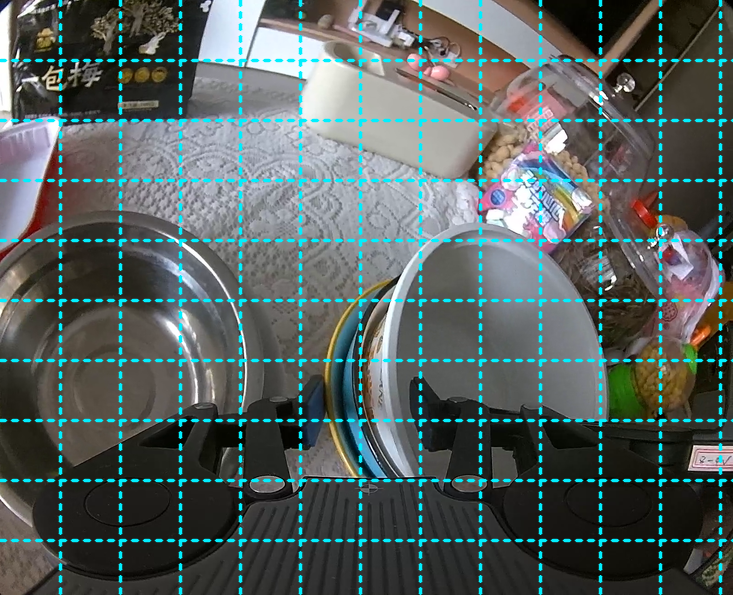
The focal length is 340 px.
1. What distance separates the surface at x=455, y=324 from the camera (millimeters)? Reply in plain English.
The depth is 196mm.
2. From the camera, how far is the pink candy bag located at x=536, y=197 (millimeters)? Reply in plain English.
The pink candy bag located at x=536, y=197 sits about 370mm away.
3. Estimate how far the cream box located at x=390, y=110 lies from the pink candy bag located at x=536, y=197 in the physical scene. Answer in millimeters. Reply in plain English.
About 204mm.
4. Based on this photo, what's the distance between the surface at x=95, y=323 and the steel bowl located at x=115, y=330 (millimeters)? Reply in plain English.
15mm or so.
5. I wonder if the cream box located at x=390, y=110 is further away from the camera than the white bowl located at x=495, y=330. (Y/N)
Y.
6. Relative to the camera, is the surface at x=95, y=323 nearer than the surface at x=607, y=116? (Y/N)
Y.
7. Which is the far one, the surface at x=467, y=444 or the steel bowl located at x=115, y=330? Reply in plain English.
The steel bowl located at x=115, y=330 is the farther one.
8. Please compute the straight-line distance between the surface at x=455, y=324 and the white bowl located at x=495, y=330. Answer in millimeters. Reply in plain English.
27mm
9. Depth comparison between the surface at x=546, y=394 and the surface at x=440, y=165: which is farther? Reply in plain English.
The surface at x=440, y=165.
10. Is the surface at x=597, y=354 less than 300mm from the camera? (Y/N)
Y.
